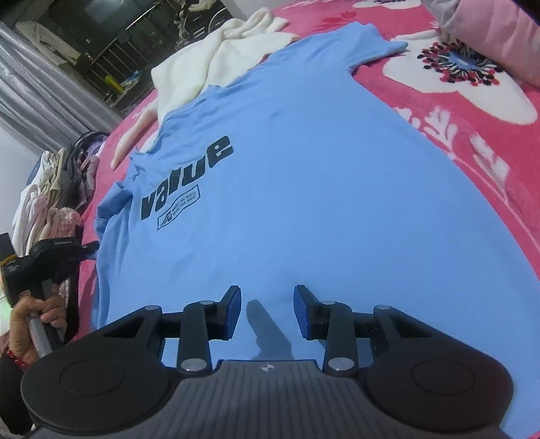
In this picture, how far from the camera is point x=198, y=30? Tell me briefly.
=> The distance from the camera to point x=198, y=30 is 170.0 cm.
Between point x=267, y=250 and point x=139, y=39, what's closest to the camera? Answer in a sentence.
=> From the camera's viewpoint, the closer of point x=267, y=250 and point x=139, y=39 is point x=267, y=250.
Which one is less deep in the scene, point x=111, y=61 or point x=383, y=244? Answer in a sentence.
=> Between point x=111, y=61 and point x=383, y=244, the lens is nearest to point x=383, y=244.
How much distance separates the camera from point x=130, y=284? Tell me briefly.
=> The scene depth at point x=130, y=284 is 26.1 cm.
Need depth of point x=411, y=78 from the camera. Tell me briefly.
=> Point x=411, y=78 appears at a camera distance of 20.7 cm.
